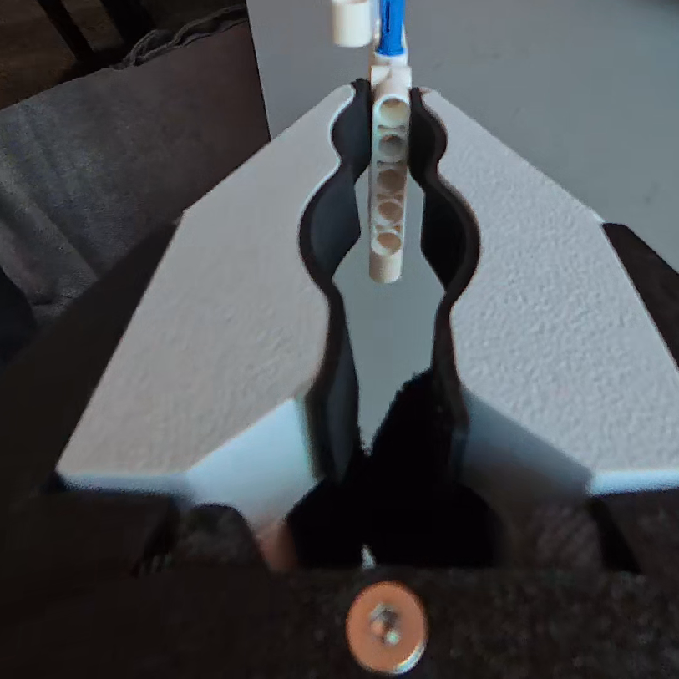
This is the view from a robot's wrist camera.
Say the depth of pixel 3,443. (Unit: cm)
7
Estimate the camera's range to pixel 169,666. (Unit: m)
0.06
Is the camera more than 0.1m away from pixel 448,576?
no
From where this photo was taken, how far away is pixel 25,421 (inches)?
3
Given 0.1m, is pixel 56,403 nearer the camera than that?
yes
